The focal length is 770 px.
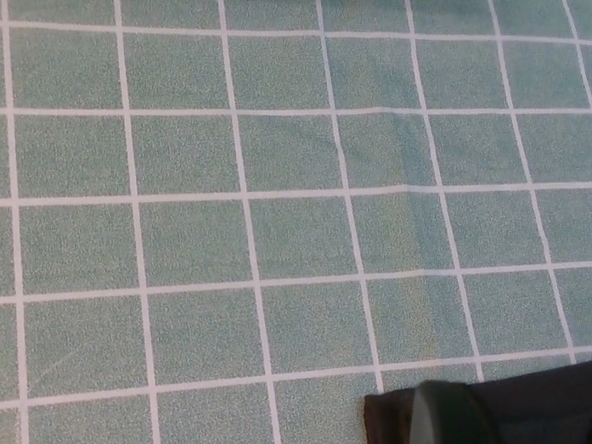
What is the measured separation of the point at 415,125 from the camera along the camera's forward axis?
36.3 cm

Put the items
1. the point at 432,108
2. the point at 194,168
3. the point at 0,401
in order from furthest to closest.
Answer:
the point at 432,108, the point at 194,168, the point at 0,401

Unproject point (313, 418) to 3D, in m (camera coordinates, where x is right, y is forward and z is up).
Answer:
(0.007, 0.303, -0.078)

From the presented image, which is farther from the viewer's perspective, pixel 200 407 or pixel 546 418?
pixel 546 418

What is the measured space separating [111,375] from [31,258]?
0.055m

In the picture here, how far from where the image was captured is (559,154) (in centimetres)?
38.3

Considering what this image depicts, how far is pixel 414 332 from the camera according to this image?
1.079 ft

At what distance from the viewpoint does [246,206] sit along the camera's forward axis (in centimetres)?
32.4

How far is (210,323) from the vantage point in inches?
11.93

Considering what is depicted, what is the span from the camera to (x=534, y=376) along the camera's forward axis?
0.337 meters

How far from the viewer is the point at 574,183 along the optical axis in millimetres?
380

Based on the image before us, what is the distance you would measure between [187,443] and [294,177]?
0.398 feet

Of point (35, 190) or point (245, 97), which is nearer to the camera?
point (35, 190)

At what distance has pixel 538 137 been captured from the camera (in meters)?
0.382

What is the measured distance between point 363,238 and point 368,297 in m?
0.027

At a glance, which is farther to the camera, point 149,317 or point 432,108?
point 432,108

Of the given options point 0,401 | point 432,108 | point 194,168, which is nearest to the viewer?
point 0,401

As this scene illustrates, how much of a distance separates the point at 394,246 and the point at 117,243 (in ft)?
0.394

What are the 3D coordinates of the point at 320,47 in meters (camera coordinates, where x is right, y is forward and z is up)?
(0.011, 0.361, 0.081)

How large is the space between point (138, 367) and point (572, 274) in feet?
0.665

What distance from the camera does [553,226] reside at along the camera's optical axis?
1.208 feet

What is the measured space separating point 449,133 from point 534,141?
0.045 m

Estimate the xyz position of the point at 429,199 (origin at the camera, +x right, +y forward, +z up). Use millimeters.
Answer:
(60, 352, 10)
